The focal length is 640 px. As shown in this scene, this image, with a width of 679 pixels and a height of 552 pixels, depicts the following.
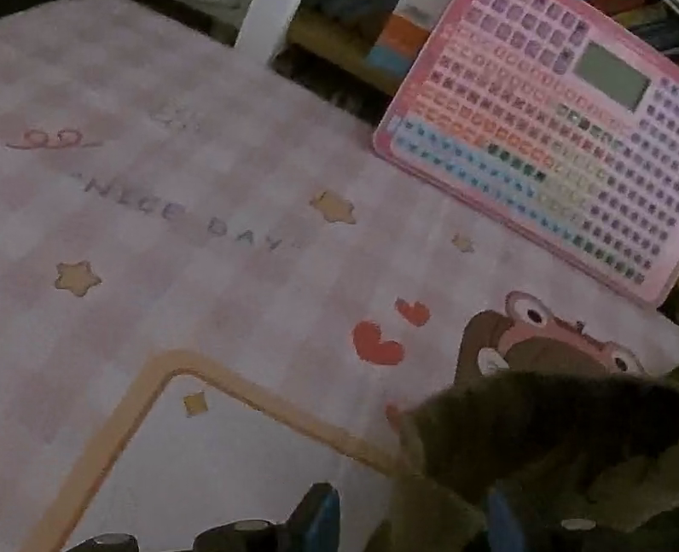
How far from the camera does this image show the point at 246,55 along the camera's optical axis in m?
0.59

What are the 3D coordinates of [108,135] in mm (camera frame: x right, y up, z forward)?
(-162, 100, 420)

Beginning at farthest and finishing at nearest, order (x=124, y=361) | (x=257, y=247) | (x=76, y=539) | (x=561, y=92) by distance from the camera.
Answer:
1. (x=561, y=92)
2. (x=257, y=247)
3. (x=124, y=361)
4. (x=76, y=539)

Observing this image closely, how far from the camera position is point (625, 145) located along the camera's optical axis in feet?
1.73

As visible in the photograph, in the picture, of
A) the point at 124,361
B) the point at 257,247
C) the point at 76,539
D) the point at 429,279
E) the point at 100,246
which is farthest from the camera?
the point at 429,279

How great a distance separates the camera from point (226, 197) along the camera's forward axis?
42.0 cm

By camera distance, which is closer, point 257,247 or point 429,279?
point 257,247

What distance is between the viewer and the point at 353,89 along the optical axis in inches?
25.79

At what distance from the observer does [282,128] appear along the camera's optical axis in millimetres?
514

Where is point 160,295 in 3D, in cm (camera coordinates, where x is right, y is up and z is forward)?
(-9.6, -0.9, 33.5)

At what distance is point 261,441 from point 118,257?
133 millimetres

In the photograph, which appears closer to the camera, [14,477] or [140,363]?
[14,477]

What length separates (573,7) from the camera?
50.6 centimetres

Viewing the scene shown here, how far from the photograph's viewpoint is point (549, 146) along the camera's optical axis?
20.93 inches

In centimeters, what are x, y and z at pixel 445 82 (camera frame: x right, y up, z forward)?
(8.7, 16.7, 52.5)

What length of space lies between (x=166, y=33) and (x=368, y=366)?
395 mm

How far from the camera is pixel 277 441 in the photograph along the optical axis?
29.9 cm

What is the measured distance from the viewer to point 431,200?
528 mm

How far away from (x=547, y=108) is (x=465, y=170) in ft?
0.30

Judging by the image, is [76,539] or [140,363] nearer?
[76,539]

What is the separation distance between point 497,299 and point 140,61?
0.35 m

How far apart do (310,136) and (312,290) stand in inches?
7.21

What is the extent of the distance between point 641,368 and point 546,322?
0.335 ft
